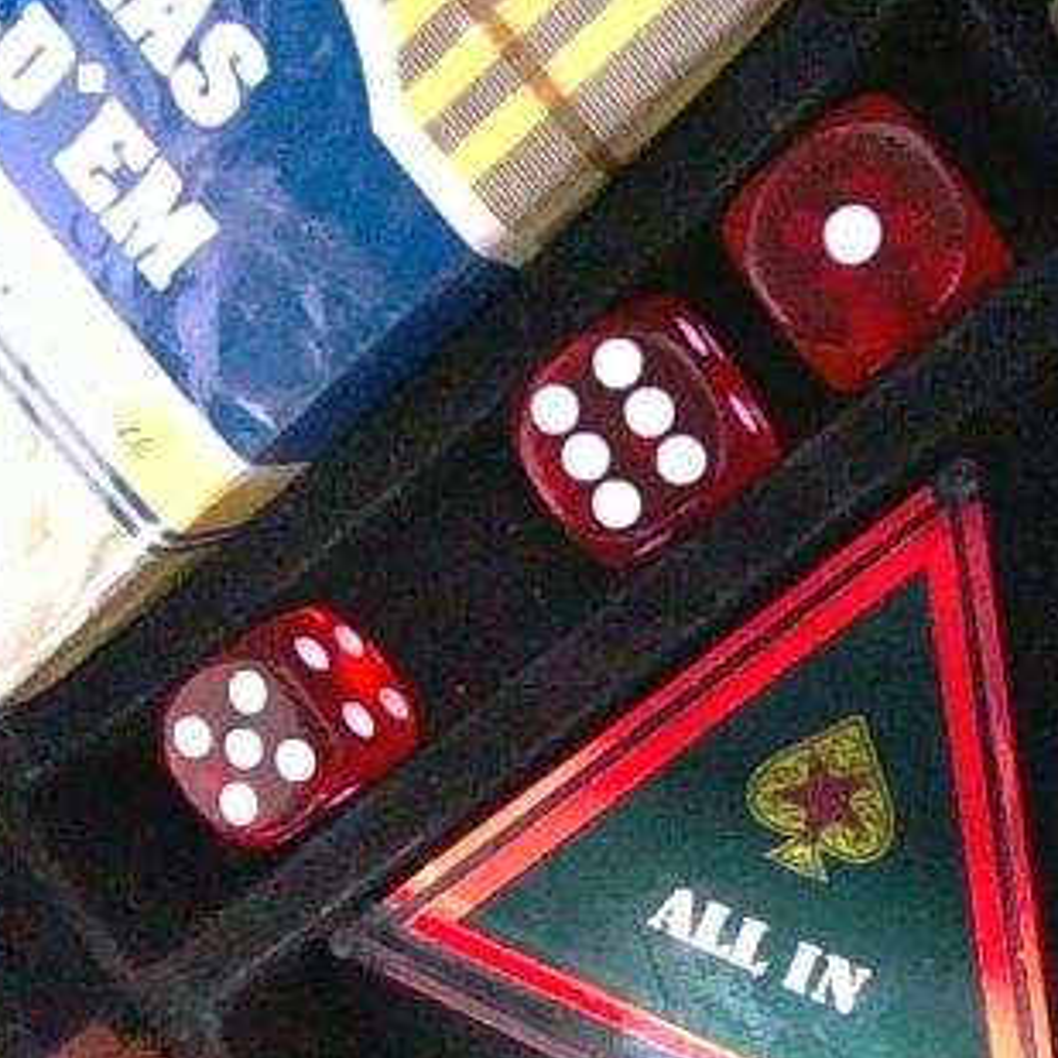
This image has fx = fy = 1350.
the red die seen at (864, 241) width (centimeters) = 1.5
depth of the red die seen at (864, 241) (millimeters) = 93
